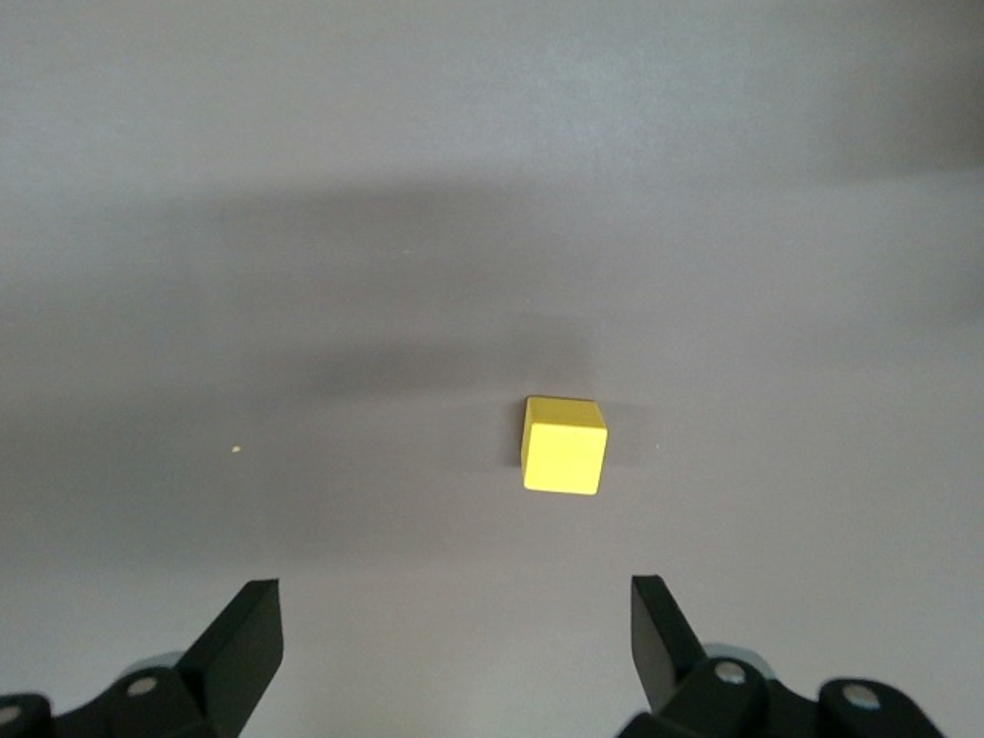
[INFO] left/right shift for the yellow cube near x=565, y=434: Right 0.057 m
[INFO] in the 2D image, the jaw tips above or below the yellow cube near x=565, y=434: Below
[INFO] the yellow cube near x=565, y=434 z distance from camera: 0.382 m
